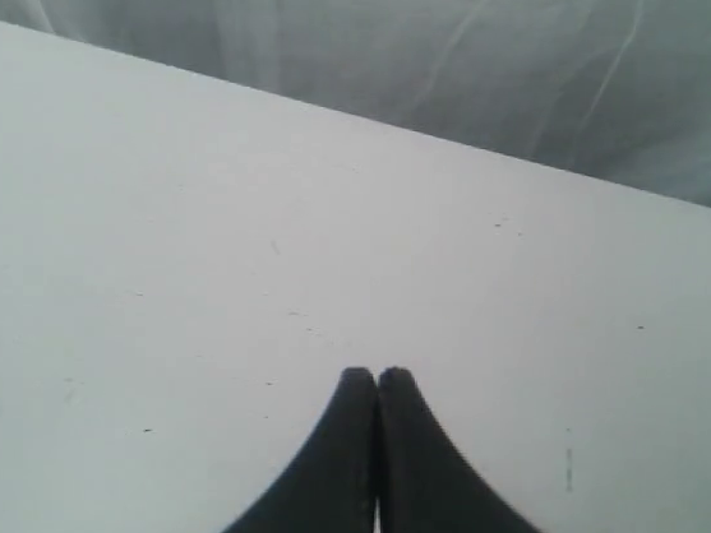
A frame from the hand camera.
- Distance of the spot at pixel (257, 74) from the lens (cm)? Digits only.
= 64.1
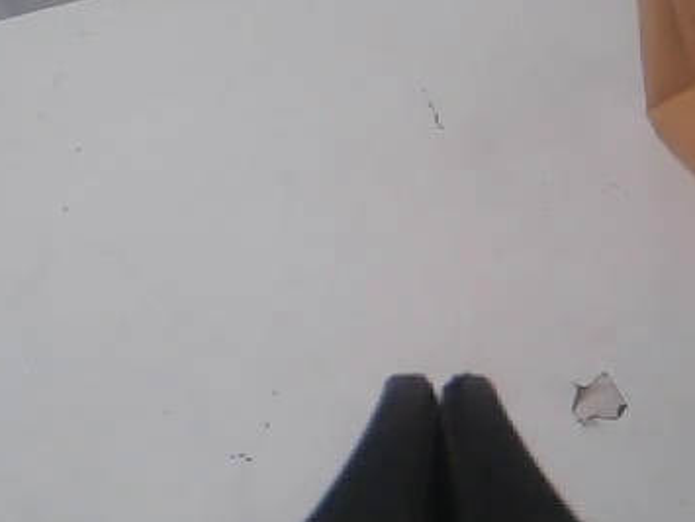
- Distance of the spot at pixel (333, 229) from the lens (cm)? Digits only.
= 49.2
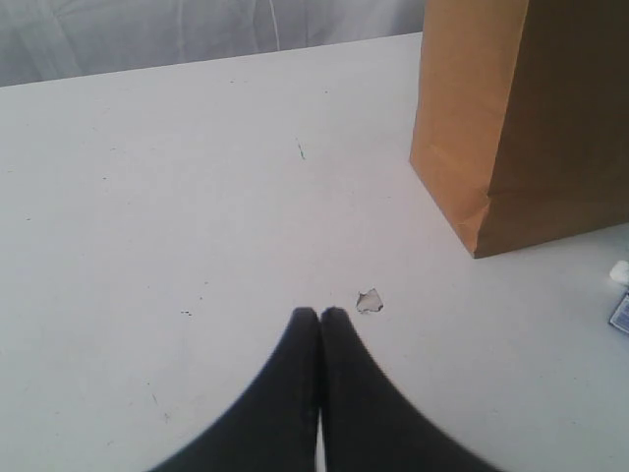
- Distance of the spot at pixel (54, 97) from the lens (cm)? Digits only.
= 66.8
